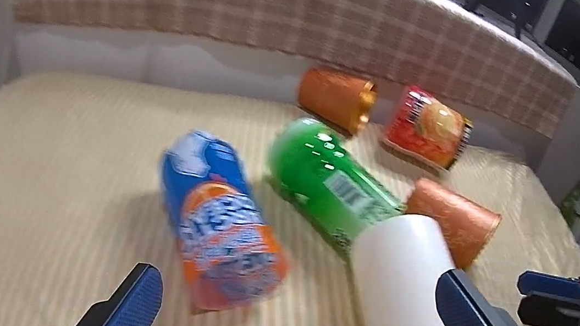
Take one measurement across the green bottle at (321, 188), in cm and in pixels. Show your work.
Actual size: about 6.4 cm
Edges: (299, 210), (353, 160)
Apparent size = sqrt((353 - 299)^2 + (210 - 160)^2) = 74 px
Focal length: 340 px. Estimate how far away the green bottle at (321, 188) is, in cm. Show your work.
Depth = focal length * actual size / apparent size = 340 * 6.4 / 74 = 29.4 cm
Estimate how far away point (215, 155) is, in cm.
23.1
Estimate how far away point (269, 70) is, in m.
0.419
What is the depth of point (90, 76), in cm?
37.0
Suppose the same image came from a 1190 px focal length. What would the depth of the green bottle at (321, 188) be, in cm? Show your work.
Depth = focal length * actual size / apparent size = 1190 * 6.4 / 74 = 102.9 cm
